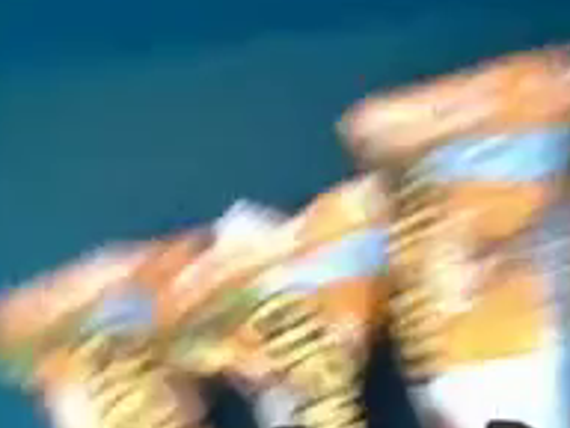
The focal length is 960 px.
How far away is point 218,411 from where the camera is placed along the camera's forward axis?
0.574 ft

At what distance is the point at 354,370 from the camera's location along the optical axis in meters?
0.157

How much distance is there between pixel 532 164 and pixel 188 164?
0.219 feet

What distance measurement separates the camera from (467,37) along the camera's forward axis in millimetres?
168

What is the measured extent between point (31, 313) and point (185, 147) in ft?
0.141

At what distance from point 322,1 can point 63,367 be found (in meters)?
0.081

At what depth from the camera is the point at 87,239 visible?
0.189m

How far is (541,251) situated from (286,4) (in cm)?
5.9

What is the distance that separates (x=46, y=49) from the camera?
0.592 feet

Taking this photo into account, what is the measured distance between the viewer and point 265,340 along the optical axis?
16.0 centimetres

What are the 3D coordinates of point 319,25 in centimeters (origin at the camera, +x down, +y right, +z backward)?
(-3.3, 0.6, -17.3)

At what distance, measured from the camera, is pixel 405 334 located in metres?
0.155

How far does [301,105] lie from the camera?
176mm

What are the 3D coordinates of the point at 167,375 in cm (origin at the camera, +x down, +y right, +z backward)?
(2.9, -2.1, -17.1)

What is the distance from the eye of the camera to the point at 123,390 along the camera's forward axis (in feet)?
0.570

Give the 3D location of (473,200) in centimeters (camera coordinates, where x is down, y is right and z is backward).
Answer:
(-0.2, 2.9, -14.7)

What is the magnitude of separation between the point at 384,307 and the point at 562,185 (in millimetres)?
34
